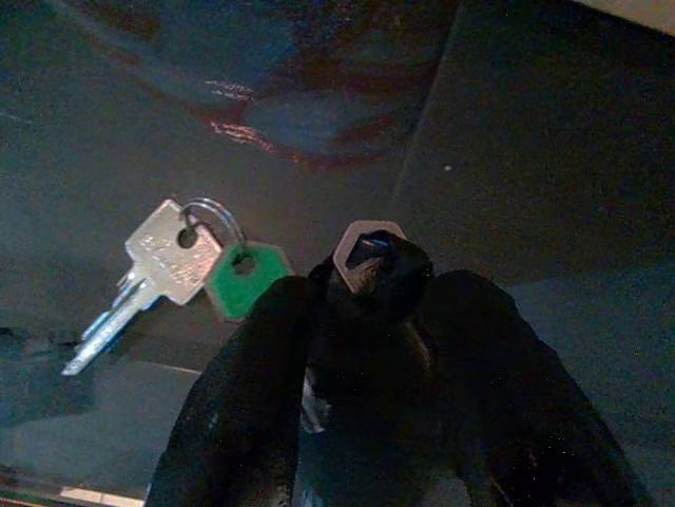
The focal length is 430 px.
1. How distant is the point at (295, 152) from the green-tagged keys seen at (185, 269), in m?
About 0.048 m.
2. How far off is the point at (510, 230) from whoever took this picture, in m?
About 0.128 m.
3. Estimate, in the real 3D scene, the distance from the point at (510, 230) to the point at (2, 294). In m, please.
About 0.153 m.
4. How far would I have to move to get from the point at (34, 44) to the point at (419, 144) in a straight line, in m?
About 0.129 m.
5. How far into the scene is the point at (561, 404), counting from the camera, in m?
About 0.060 m.
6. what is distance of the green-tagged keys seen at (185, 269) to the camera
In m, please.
About 0.123 m.
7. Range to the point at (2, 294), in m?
About 0.127 m.
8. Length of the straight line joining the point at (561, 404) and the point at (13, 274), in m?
About 0.146 m.
